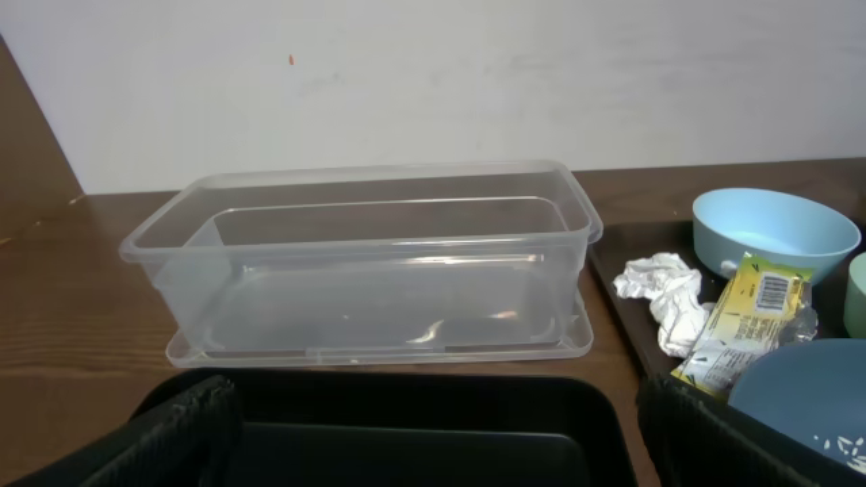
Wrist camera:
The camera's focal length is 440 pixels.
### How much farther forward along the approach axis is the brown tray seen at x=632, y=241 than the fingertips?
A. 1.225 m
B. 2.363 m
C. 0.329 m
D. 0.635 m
C. 0.329 m

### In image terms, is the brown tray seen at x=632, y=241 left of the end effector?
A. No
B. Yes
A. No

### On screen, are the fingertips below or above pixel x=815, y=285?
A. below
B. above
A. below

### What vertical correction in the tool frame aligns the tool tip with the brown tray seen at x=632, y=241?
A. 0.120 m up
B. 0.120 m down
B. 0.120 m down

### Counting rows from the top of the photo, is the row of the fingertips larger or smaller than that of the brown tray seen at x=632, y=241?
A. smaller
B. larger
B. larger

